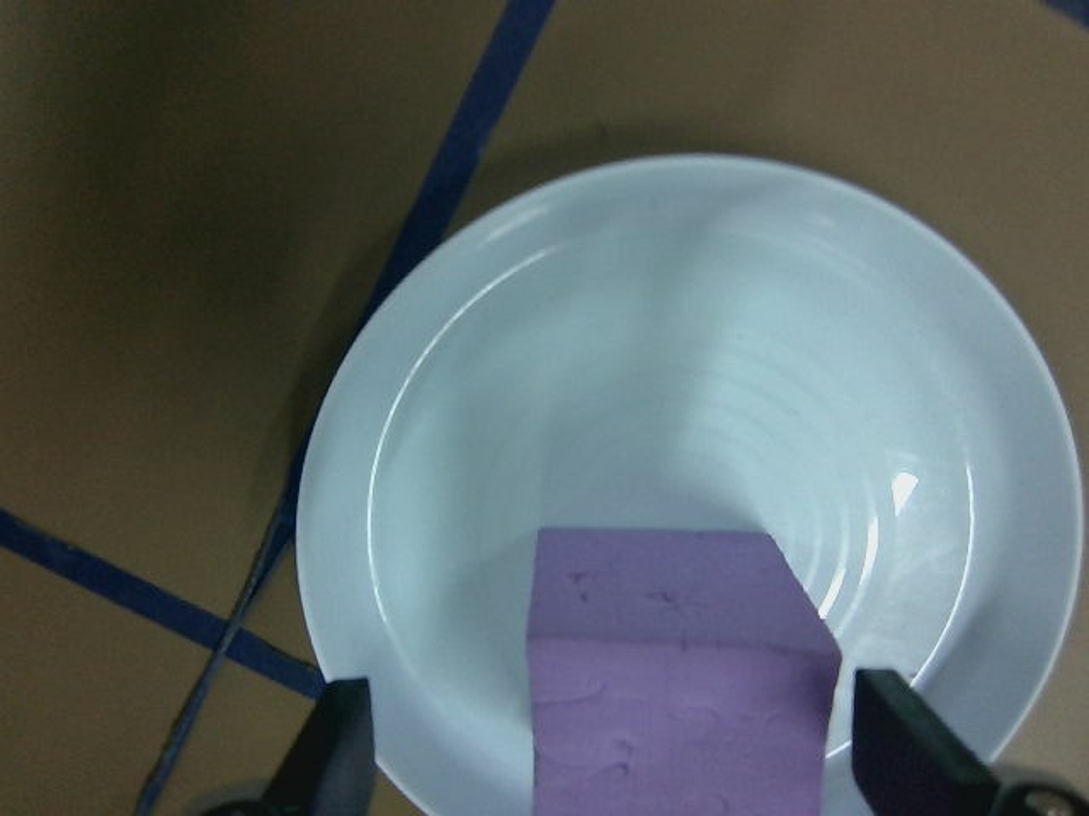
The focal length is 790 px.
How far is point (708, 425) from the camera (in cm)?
20.3
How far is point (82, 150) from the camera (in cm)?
19.7
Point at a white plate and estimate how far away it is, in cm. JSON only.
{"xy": [681, 340], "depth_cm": 19.9}
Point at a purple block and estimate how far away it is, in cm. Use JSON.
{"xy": [674, 674], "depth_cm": 15.4}
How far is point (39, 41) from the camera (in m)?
0.193
